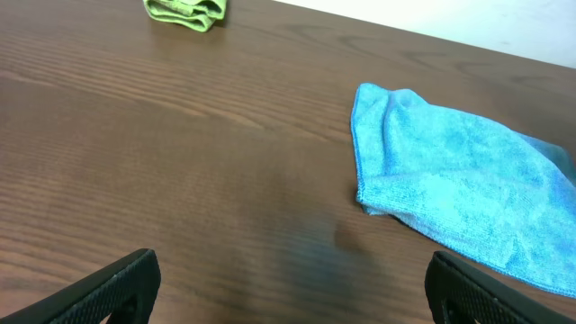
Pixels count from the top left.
**Question:** How far laterally do the gripper fingers have to travel to be aligned with the cloth near (x=194, y=13)? Measure in mm. Reply in plain English.
**Answer:** About 135 mm to the left, I think.

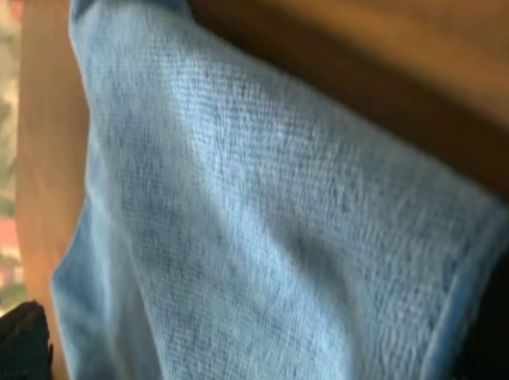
**Question:** How far laterally do the gripper fingers have to travel to be aligned with the cloth near (x=270, y=279)? Measure in mm. Reply in plain English.
**Answer:** About 16 mm to the right, I think.

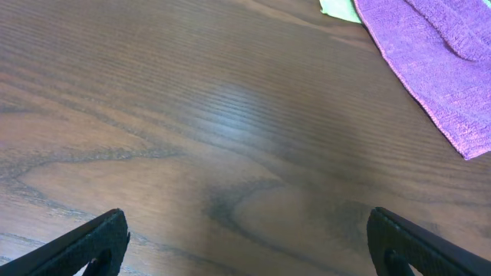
**Question:** How far laterally do the gripper fingers have to travel to be aligned with the cloth near (x=345, y=11)? Measure in mm. Reply in plain English.
**Answer:** About 121 mm to the right, I think.

